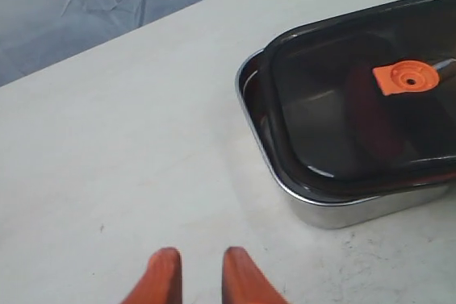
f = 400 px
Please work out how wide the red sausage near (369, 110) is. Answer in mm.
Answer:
23 millimetres
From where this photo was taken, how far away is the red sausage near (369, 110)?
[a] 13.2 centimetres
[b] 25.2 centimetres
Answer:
[b] 25.2 centimetres
